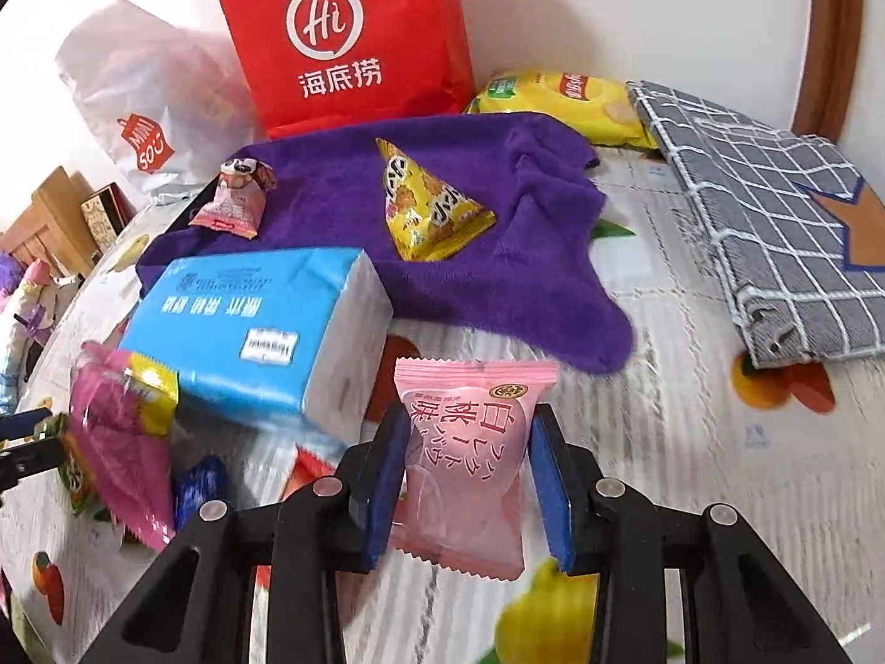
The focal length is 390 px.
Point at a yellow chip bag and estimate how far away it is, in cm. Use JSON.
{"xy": [431, 221], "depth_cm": 23.0}
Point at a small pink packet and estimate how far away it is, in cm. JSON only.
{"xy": [469, 411], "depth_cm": 11.5}
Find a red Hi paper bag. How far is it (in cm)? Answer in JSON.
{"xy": [343, 5], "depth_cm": 24.8}
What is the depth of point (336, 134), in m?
0.348
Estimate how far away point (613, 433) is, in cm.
16.3
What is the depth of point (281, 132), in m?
0.365
